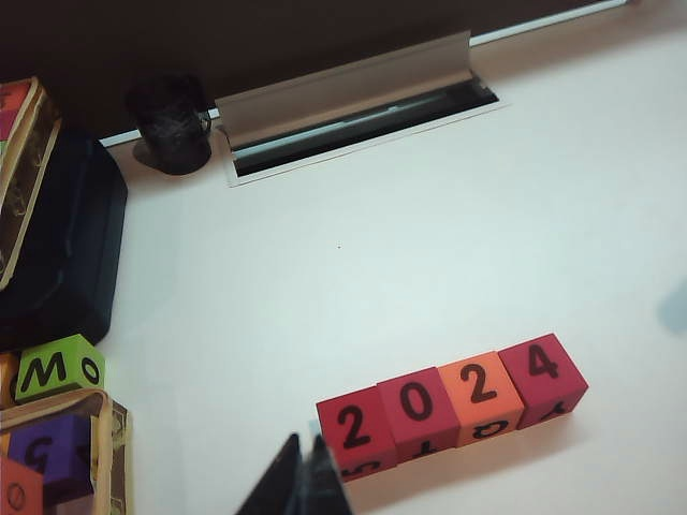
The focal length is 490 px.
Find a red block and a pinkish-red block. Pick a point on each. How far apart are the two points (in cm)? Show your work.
Red block: pixel (421, 413), depth ≈ 37.1 cm
Pinkish-red block: pixel (550, 383), depth ≈ 37.6 cm
Offset across the image ≈ 10.2 cm
Depth offset = 37.6 − 37.1 = 0.5 cm
Total distance = √(offset across the image² + depth offset²) = √(10.2² + 0.5²) = 10.2 cm
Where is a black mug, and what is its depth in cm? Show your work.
Position in the image: (167, 106)
Opposite edges: (141, 134), (208, 112)
Size in pixels = √((208 − 141)² + (134 − 112)²) = 71 px
Actual size ≈ 9.3 cm
Distance = focal length × actual size / size in pixels = 490 × 9.3 / 71 = 64.2 cm
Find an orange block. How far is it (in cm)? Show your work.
Position in the image: (487, 405)
Opposite edges: (471, 357), (493, 434)
Size in pixels = √((493 − 471)² + (434 − 357)²) = 80 px
Actual size ≈ 6.2 cm
Distance = focal length × actual size / size in pixels = 490 × 6.2 / 80 = 38.0 cm
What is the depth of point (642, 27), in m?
0.76
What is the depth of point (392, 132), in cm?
66.6
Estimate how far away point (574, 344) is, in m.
0.45
